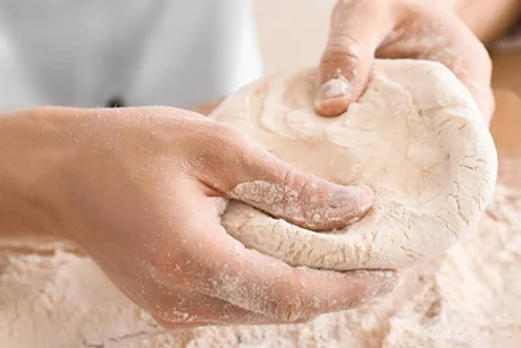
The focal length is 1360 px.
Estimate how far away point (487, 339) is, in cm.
63.4
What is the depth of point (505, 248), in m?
0.68
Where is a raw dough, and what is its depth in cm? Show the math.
Pixel: (378, 155)
Edges: (246, 184), (495, 160)
Apparent size = √((495 - 246)² + (184 - 160)²) = 250 px
Real size ≈ 11.0 cm
Distance = focal length × real size / apparent size = 1360 × 11.0 / 250 = 59.8 cm
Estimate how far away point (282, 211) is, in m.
0.56
